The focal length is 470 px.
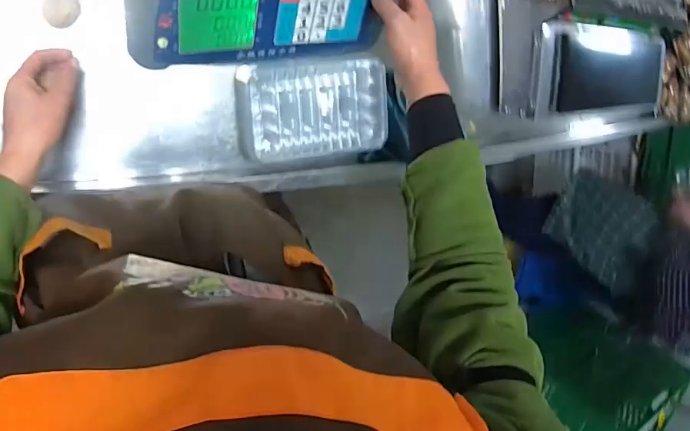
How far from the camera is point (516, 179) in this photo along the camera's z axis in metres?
1.934

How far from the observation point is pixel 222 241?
390 millimetres

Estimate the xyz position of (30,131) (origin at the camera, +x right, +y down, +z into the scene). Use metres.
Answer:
(-0.276, -0.067, 0.346)

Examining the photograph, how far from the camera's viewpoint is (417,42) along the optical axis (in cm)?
46.3

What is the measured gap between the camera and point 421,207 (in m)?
0.450

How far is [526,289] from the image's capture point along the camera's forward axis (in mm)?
1968

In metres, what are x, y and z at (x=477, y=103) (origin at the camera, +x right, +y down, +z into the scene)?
(0.233, -0.174, 0.767)

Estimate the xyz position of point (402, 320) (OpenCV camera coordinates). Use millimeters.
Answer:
(55, 93, 414)

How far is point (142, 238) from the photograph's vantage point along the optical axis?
377mm

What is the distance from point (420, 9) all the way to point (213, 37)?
23.6cm

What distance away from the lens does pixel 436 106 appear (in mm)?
482

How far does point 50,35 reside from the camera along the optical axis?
1590 millimetres

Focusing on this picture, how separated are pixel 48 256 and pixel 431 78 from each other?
16.64 inches

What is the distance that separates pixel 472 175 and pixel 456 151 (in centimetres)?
2.9

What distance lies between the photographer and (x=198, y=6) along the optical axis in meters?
0.439
